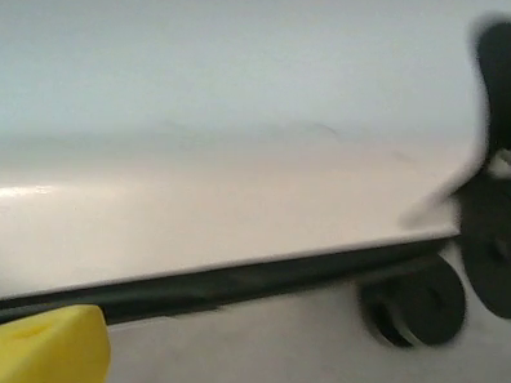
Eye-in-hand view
From the end effector's own viewpoint, up or down to point at the spot seen at [191, 63]? Answer in a sentence.
Answer: Shift up.
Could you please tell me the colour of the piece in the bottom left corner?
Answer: The piece in the bottom left corner is yellow.
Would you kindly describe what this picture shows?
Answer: It is a blurry close-up of a large, smooth, pale surface with a dark strip along its lower edge, dark rounded parts on the right, and a brightly coloured piece in the bottom left corner.
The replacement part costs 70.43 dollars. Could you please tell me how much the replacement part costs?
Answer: The replacement part costs 70.43 dollars.
Could you tell me how far to the left or right the spot seen at [191, 63] is from the fingers? Tell me briefly.
Answer: Something like 3.2 centimetres left.
How far away along the pointing direction is the spot seen at [191, 63] from the gripper fingertips? Tell me briefly.
Answer: Approximately 6.0 centimetres.
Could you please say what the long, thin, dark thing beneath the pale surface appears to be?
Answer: A dark bar or edge strip
